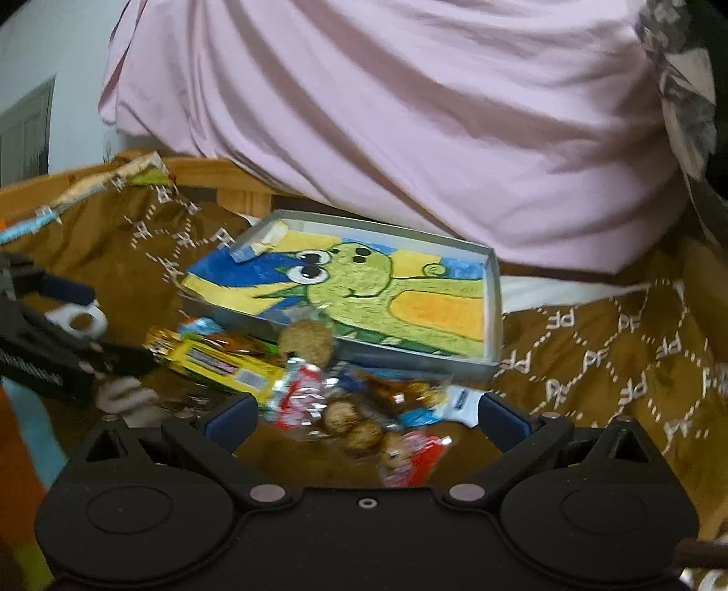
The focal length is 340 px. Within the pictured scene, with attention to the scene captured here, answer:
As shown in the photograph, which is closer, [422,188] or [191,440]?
[191,440]

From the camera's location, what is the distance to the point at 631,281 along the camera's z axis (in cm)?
42.2

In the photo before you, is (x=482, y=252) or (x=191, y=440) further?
(x=482, y=252)

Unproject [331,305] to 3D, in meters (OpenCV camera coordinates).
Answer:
(-0.042, -0.010, 0.399)

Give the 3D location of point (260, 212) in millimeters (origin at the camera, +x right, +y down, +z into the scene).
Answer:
(-187, -178, 556)

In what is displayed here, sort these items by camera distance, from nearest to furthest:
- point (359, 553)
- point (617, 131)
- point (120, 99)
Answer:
1. point (359, 553)
2. point (617, 131)
3. point (120, 99)

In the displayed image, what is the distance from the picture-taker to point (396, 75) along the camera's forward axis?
0.428m

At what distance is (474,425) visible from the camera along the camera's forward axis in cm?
25.4

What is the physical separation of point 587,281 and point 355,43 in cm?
52.5

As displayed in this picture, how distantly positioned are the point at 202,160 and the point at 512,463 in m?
0.669

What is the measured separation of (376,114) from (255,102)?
0.686 ft

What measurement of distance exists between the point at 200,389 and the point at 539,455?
279mm

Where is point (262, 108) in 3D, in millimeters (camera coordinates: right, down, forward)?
(-174, -340, 470)

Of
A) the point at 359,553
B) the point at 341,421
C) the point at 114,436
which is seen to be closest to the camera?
the point at 359,553

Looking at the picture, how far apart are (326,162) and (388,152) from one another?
0.098 metres

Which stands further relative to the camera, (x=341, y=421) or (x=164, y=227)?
(x=164, y=227)

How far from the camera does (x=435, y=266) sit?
1.581ft

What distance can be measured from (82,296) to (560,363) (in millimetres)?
442

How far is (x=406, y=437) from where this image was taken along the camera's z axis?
0.255m

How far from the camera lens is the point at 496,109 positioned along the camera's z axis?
410mm

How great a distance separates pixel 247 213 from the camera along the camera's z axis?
1.850 feet

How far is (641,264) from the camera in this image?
41.6cm

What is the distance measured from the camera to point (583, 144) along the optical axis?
0.400 metres
